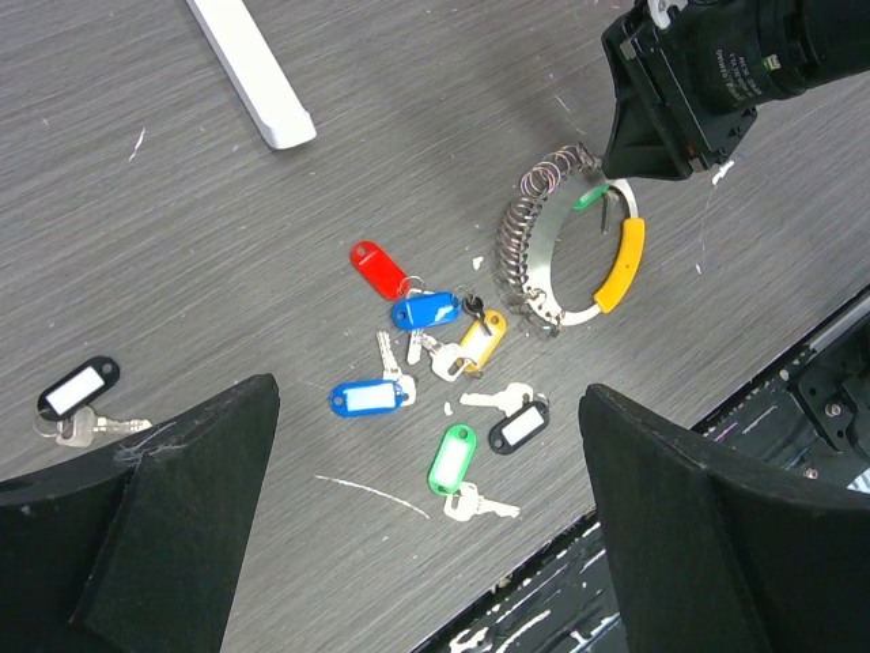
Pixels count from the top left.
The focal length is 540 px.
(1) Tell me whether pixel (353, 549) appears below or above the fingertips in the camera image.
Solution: below
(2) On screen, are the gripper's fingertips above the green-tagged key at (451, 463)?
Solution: yes
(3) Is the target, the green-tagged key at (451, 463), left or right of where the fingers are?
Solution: right
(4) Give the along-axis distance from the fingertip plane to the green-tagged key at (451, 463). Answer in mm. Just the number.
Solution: 73
